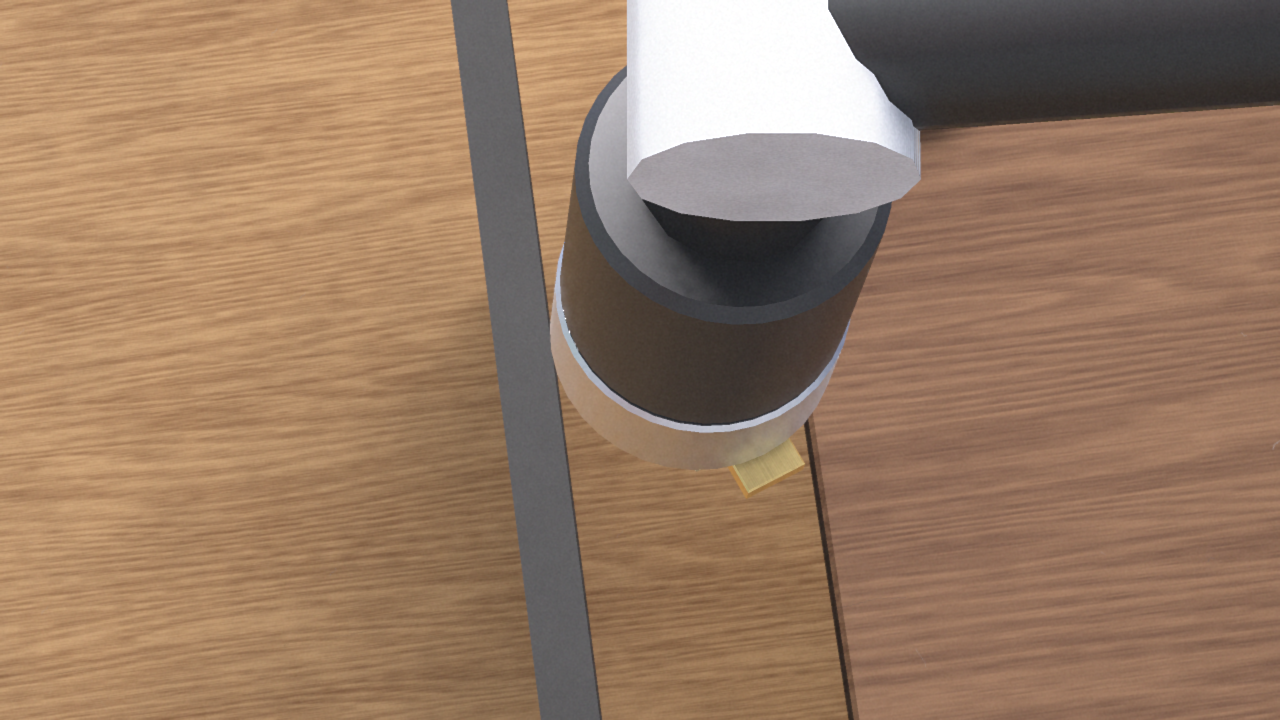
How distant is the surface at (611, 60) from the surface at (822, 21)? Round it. About 1.4 meters apart.
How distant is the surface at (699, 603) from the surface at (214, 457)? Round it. About 0.3 meters apart.
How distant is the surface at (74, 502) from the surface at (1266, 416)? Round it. About 0.9 meters apart.
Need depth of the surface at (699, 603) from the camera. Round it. Around 1.8 meters.
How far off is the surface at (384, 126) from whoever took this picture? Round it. Somewhere near 1.9 meters.
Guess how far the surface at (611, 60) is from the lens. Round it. Maybe 1.9 meters.
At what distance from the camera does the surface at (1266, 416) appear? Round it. The surface at (1266, 416) sits about 1.2 meters away.
